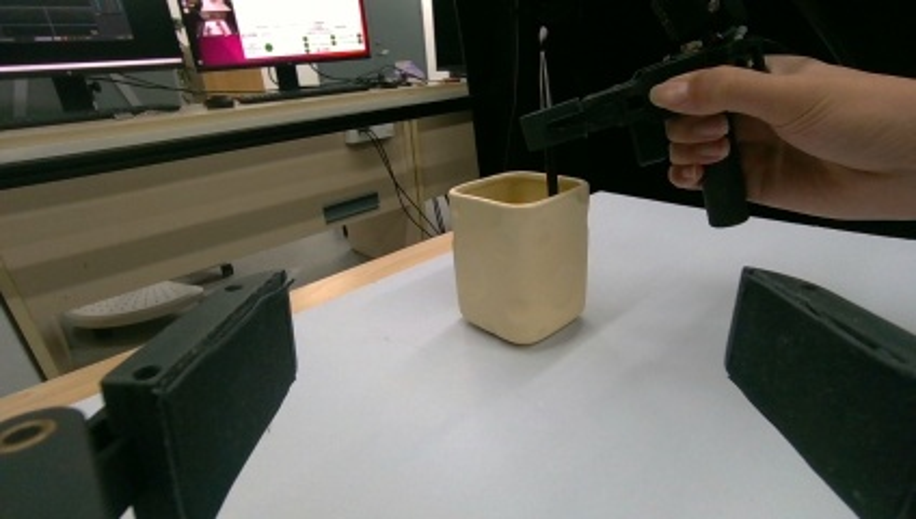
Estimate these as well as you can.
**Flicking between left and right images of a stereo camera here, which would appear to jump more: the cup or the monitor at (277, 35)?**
The cup.

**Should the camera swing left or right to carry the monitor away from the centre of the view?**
Right.

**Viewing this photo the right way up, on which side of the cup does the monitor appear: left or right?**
Left.

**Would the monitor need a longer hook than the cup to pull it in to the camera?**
Yes.

